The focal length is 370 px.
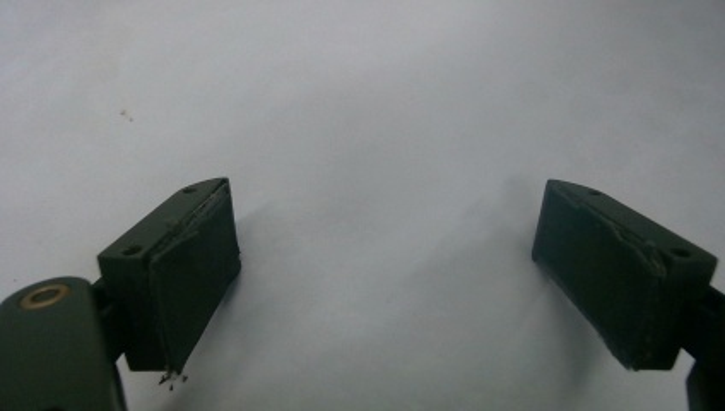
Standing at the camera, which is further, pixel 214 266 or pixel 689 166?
pixel 689 166

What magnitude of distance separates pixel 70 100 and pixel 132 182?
41 mm

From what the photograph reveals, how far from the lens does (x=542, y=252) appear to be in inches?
3.78

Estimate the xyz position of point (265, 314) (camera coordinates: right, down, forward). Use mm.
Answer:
(-25, 28, 95)

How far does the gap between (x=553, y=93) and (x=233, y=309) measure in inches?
4.81

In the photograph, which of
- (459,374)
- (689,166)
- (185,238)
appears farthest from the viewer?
(689,166)

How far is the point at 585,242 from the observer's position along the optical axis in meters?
0.07

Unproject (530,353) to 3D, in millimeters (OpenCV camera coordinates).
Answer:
(42, 37, 93)

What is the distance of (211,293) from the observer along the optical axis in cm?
7.9

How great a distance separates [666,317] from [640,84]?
0.10 metres

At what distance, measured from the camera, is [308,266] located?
10.1cm

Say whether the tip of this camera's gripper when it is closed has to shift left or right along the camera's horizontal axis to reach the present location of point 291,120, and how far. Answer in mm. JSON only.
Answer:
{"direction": "left", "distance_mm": 33}

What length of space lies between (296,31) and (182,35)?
4.2 cm

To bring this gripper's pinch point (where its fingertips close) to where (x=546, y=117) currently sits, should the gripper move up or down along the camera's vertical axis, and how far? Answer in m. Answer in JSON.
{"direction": "up", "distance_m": 0.031}

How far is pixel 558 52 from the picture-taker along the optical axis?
0.441ft

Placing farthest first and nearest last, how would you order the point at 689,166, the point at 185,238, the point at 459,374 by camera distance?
the point at 689,166 > the point at 459,374 > the point at 185,238

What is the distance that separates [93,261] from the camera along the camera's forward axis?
0.328 ft

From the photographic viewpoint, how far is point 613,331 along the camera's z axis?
0.07m

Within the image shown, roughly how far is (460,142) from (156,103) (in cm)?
10.0

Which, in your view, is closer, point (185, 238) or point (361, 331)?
point (185, 238)

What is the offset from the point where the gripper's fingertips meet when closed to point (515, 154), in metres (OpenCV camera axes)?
(0.038, -0.018, 0.005)

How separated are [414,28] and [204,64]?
0.08 metres

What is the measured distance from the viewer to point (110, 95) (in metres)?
0.12

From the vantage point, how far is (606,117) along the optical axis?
0.12 metres

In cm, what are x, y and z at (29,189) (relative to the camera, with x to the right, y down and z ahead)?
(-9.8, -0.5, 10.8)

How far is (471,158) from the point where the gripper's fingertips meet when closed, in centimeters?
2.9
